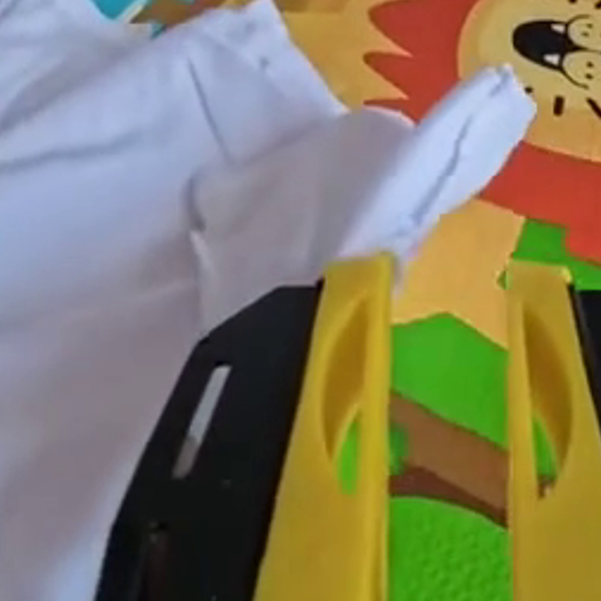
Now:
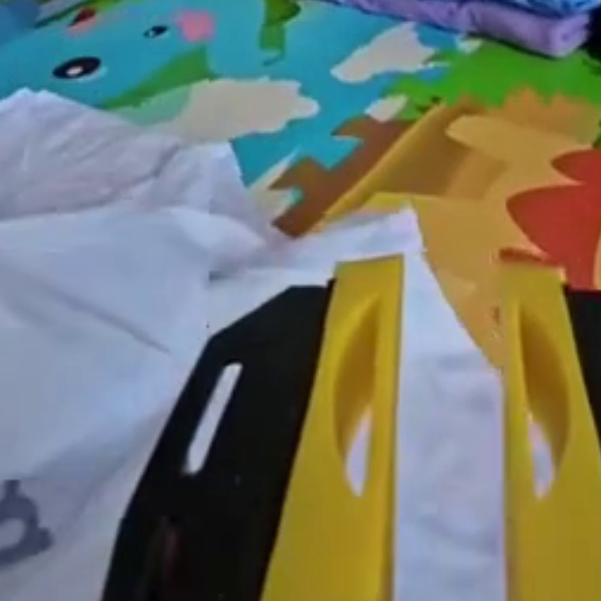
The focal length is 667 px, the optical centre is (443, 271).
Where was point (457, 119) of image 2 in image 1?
out of view
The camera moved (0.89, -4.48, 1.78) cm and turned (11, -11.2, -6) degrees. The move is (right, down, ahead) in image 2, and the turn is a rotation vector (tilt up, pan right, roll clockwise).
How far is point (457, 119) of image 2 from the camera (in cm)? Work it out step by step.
In image 1: out of view, so can't triangulate
Depth ≈ 53.2 cm
